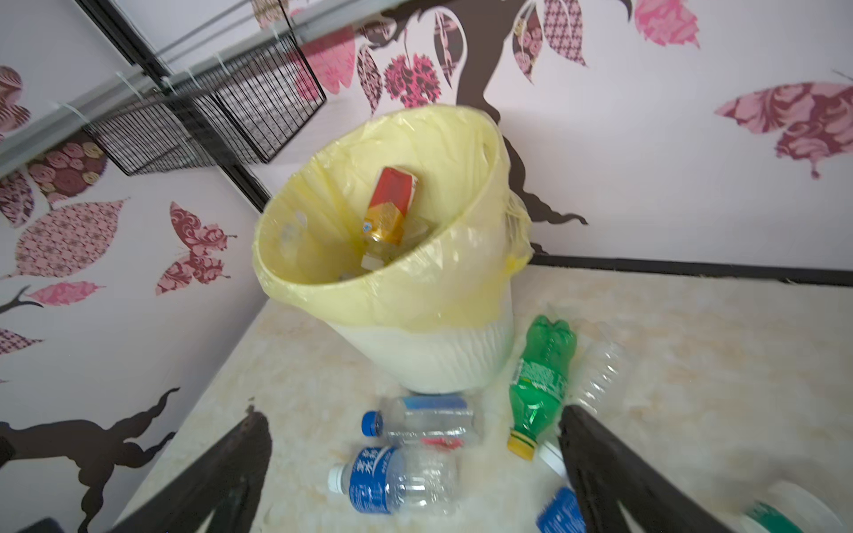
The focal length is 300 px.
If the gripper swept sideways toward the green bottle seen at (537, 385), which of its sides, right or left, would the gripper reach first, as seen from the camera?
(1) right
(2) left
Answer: (2) left
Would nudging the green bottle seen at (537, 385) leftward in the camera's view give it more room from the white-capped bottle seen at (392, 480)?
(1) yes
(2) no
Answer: (2) no
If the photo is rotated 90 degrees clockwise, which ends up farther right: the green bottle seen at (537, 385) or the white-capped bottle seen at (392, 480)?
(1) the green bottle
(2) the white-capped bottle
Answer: (1) the green bottle
